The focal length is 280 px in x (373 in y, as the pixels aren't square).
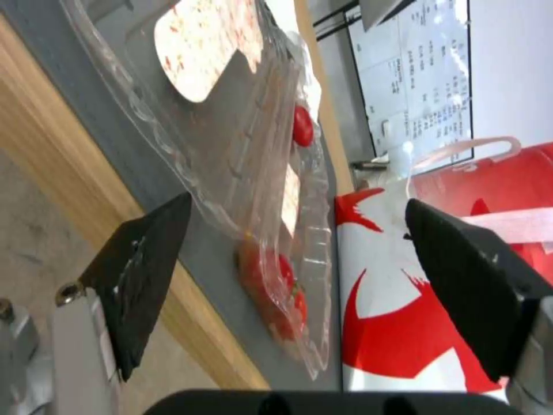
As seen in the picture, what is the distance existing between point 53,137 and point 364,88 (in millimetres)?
3230

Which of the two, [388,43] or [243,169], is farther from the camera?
[388,43]

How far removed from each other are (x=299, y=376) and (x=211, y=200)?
137 mm

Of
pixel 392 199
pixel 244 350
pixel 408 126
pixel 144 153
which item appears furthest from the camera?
pixel 408 126

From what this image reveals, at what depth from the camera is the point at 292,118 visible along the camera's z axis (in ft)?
0.851

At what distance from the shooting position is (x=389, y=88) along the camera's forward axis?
2.979m

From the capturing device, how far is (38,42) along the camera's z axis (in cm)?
8.4

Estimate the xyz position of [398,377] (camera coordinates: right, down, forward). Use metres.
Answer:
(0.128, 0.132, 0.289)

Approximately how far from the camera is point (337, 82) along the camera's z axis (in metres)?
3.193

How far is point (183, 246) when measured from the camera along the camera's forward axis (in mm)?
127

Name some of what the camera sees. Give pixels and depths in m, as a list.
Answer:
- tray [231,132]: 0.180 m

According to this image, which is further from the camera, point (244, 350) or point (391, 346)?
point (391, 346)

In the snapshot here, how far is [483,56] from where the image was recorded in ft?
8.337

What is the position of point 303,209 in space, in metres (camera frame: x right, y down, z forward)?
(0.026, 0.001, 0.259)

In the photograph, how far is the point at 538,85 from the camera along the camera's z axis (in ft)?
8.494

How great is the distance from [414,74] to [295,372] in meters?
3.127

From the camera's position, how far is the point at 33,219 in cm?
72.8
